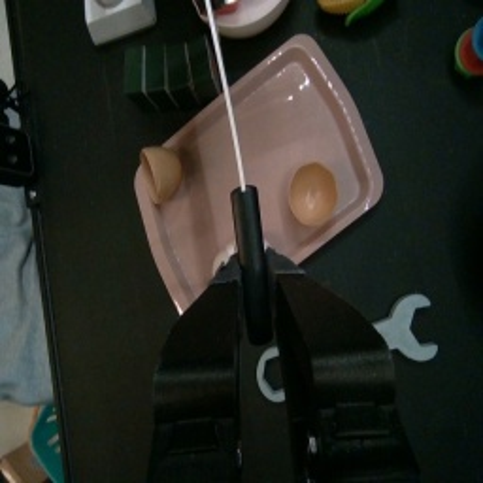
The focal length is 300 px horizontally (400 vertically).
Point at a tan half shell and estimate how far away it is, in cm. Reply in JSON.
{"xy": [159, 172], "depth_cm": 27.5}
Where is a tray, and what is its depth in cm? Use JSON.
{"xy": [340, 114], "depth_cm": 28.1}
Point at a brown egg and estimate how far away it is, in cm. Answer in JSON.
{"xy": [314, 191], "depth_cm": 25.8}
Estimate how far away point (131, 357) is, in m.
0.30
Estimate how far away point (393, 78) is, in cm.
28.2
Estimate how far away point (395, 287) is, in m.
0.27
